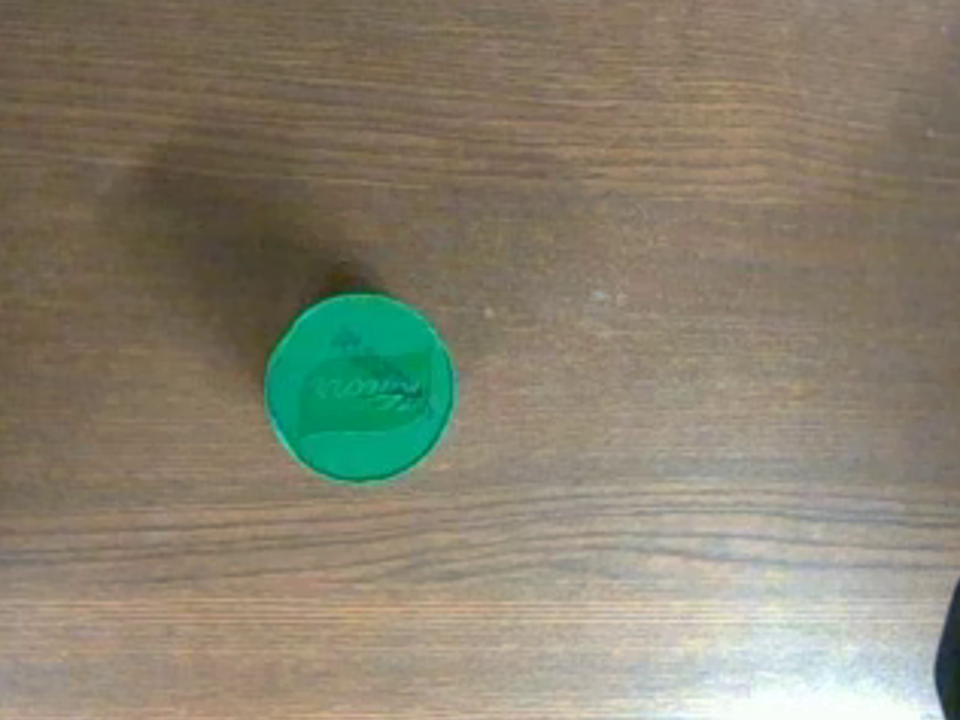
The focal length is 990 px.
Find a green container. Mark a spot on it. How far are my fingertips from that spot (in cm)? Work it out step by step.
Where the fingertips would meet: at (452, 636), depth ≈ 9.5 cm
Green container: at (360, 381), depth ≈ 34.0 cm
Forward = object depth - fingertip depth = 34.0 - 9.5 = 24.5 cm
Right of the fingertips ≈ -3.4 cm
Down from the fingertips ≈ -0.1 cm
Straight-line distance = sqrt(forward^2 + right^2 + down^2) = sqrt(24.5^2 + (-3.4)^2 + (-0.1)^2) = 24.7 cm
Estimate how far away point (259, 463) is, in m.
0.415
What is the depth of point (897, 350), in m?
0.459
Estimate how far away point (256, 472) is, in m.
0.415
